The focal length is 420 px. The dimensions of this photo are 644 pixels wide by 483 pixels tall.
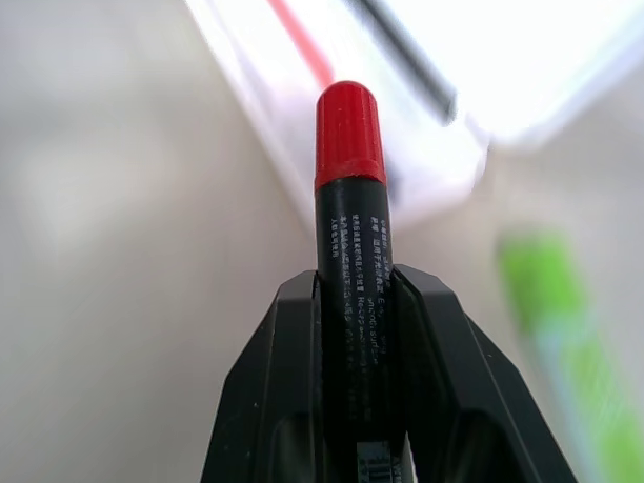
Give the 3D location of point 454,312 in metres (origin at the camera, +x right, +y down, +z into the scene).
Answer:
(0.022, 0.012, 0.068)

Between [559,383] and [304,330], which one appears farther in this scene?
[559,383]

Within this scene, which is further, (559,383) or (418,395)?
(559,383)

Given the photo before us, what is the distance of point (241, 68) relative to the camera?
0.625 ft

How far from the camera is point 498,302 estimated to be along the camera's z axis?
6.47 inches

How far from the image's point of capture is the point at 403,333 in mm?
76

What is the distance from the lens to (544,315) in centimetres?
16.3

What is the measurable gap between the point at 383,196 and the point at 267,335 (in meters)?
0.044

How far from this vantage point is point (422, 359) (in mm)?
65

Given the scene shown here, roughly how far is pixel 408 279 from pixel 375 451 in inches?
1.22

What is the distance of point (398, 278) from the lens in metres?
0.083

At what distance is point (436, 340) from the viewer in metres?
0.063

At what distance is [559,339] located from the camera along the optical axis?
15.8 centimetres

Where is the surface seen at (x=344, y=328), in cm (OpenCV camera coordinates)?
(0.4, 1.7, 7.9)

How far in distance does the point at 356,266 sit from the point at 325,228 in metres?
0.012

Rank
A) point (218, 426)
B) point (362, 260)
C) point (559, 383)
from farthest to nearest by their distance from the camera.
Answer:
point (559, 383), point (362, 260), point (218, 426)

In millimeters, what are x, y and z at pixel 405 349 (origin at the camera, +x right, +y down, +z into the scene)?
(15, 19, 74)

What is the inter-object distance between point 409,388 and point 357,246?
29mm

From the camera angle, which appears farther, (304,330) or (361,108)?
(361,108)

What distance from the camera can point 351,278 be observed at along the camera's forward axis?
8.3 cm

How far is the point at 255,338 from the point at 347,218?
0.110 ft

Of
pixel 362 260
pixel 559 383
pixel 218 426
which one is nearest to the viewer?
pixel 218 426

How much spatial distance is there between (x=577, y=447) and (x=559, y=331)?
4.1 centimetres
